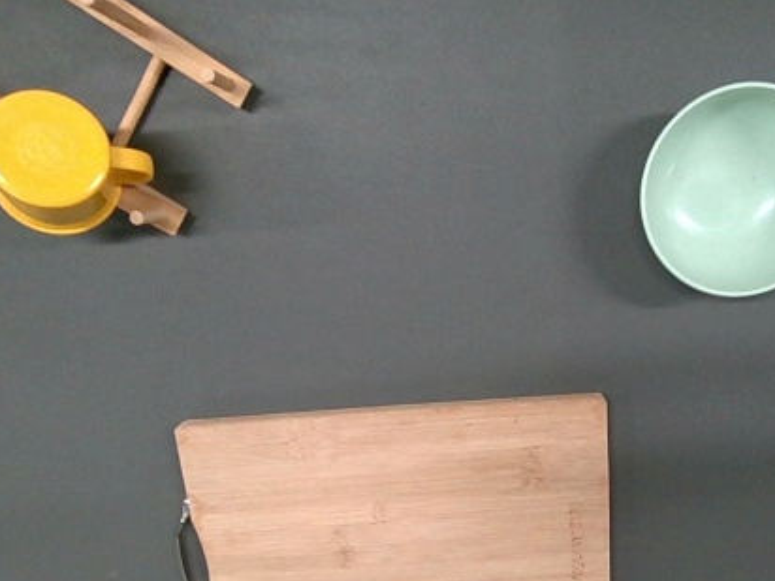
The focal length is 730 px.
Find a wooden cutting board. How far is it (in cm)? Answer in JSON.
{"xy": [405, 540], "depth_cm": 58.1}
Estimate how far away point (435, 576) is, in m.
0.590
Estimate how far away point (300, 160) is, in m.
0.514
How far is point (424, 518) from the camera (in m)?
0.576
